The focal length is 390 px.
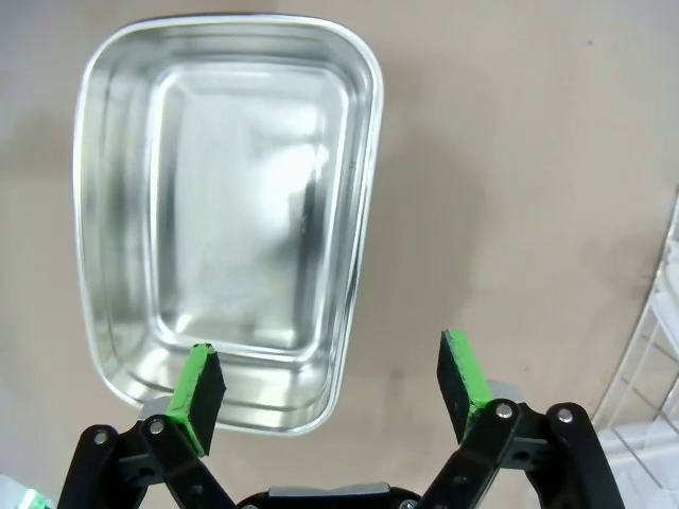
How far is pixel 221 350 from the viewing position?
211 mm

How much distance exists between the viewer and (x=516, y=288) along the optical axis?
20.4 cm

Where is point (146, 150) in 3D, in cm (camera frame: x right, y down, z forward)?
(-10.4, -5.9, 17.9)

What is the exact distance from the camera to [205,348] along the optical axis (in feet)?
0.408

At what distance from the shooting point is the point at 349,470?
239 mm

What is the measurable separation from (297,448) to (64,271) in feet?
0.626

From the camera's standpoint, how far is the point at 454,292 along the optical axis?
0.670ft

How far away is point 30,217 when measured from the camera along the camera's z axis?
0.624ft

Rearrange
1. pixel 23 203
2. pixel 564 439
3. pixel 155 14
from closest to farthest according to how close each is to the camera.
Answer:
pixel 564 439, pixel 155 14, pixel 23 203

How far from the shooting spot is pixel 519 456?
0.288 feet

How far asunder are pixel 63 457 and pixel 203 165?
29.4cm

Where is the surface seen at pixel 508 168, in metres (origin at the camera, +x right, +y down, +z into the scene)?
(0.087, -0.049, 0.186)

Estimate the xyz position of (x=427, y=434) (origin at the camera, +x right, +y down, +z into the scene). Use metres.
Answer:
(0.054, 0.113, 0.231)

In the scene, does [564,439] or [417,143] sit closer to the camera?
[564,439]

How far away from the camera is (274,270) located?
19.9 centimetres

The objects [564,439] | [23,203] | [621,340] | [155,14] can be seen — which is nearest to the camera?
[564,439]

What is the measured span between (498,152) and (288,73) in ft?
0.374

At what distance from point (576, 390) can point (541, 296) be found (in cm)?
8.7

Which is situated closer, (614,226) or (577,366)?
(614,226)

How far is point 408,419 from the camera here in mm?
227

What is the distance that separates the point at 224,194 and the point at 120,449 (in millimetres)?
137

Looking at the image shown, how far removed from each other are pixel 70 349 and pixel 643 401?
0.438m

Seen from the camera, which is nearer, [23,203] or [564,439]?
[564,439]
